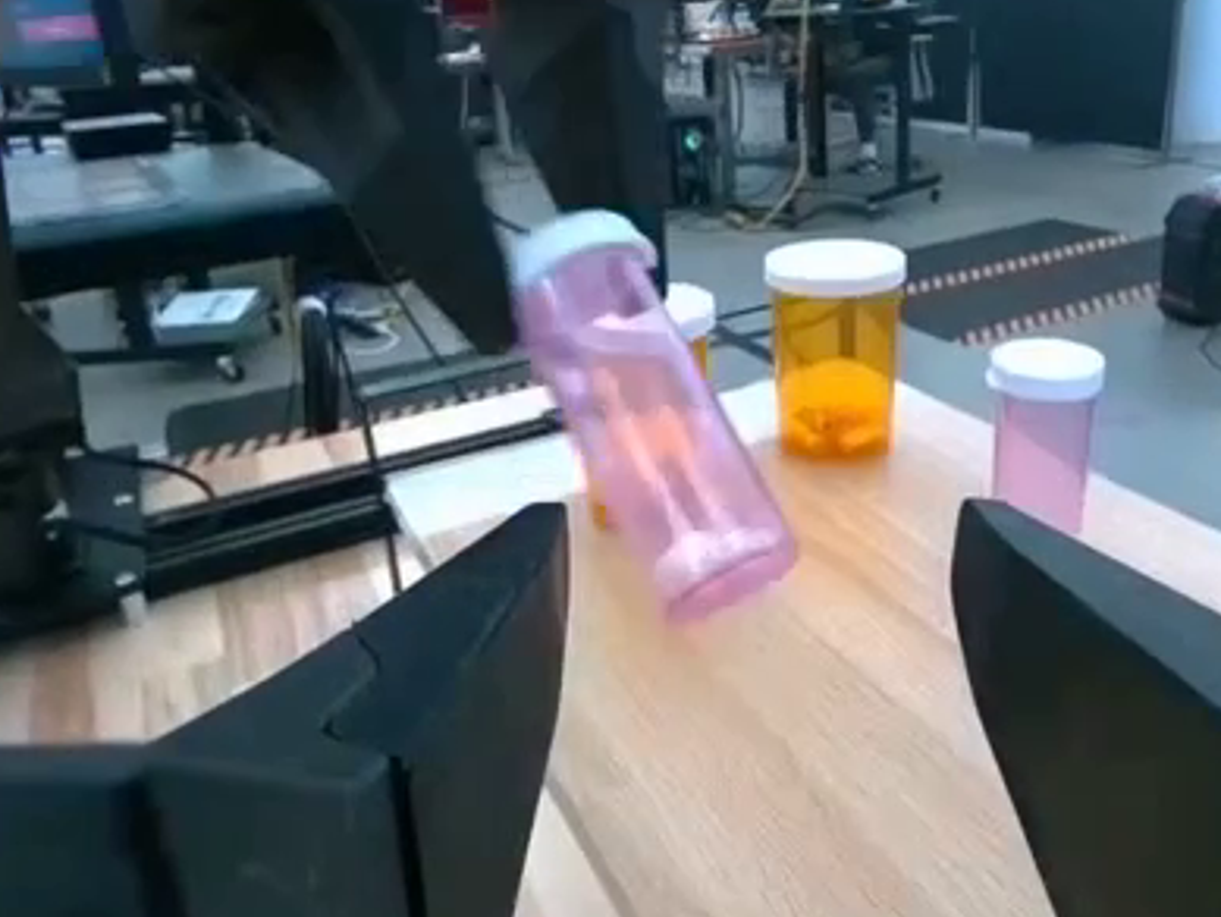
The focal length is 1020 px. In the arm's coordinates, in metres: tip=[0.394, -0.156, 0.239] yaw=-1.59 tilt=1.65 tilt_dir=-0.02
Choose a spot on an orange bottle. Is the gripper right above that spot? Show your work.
Orange bottle: at (836, 350)
Spot straight below the gripper: below the image
Error right in the image ≈ 0.038 m
Error up in the image ≈ 0.218 m
Image right, in the arm's axes = (cos(yaw), sin(yaw)) = (cos(-1.59), sin(-1.59)) = (-0.019, -1.000)
Image up, in the arm's axes = (-sin(yaw), cos(yaw)) = (1.000, -0.019)
Move = error right * image right + error up * image up = 0.038 * (-0.019, -1.000) + 0.218 * (1.000, -0.019) = (0.217, -0.042) m
New position = tip + move = (0.394, -0.156) + (0.217, -0.042) = (0.611, -0.198) m
Distance to move = sqrt(0.217^2 + (-0.042)^2) = 0.221 m
Lined up (within 0.02 m)? 0.221 >= 0.02, so no
